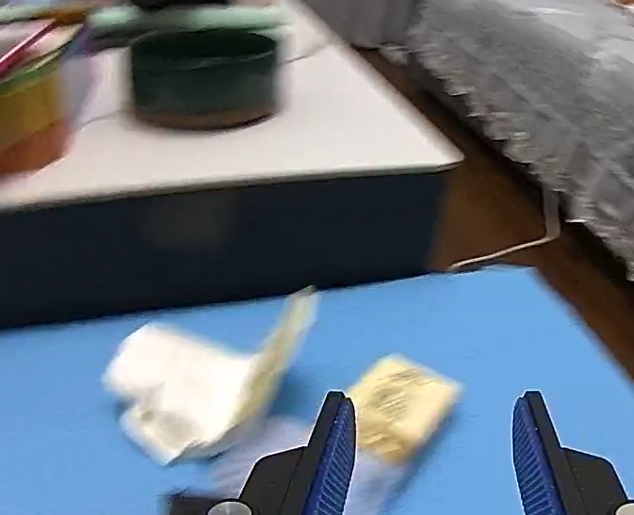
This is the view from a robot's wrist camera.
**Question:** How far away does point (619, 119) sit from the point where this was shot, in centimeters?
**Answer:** 87.8 centimeters

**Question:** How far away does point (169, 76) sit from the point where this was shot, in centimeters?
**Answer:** 42.4 centimeters

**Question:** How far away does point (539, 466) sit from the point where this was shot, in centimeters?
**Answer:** 8.7 centimeters

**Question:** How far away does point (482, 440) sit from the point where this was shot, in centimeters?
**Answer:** 33.0 centimeters

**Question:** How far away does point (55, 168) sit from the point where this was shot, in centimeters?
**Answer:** 39.1 centimeters

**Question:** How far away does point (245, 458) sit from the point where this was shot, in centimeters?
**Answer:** 28.7 centimeters

